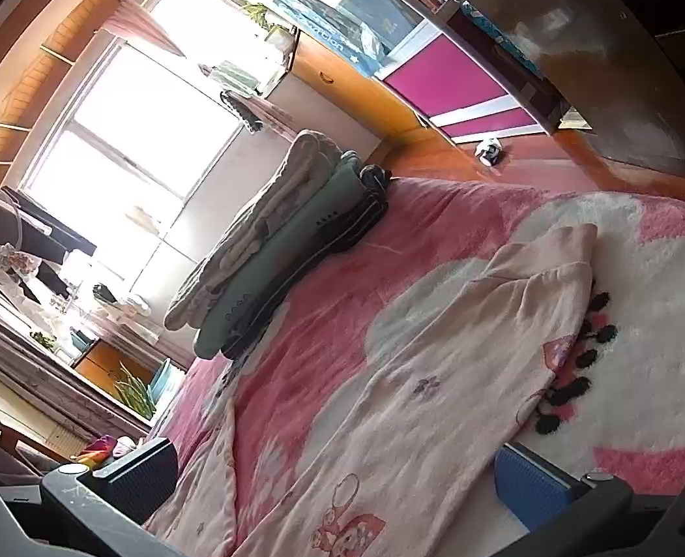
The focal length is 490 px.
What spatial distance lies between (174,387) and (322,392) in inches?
115.71

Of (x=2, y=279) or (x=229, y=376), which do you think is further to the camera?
(x=2, y=279)

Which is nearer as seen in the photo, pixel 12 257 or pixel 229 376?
pixel 229 376

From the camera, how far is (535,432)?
145mm

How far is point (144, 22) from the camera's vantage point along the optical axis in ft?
9.81

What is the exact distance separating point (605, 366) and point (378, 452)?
0.10 meters

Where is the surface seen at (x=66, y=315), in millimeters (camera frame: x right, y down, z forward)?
(-1985, 223, 3102)

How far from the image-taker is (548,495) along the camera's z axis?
8.6 centimetres

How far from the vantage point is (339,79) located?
9.355 feet

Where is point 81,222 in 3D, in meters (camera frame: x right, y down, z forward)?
(-1.956, -0.462, 3.286)

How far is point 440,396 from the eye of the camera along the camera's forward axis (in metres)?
0.19

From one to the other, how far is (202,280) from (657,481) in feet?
1.80

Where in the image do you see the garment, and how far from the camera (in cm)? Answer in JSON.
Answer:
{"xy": [408, 384], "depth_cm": 21.4}

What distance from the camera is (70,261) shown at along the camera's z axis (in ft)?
10.00

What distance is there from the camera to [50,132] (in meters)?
3.05

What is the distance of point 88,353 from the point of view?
3.09 metres

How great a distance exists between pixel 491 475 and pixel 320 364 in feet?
0.64

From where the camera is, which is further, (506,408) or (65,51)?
(65,51)
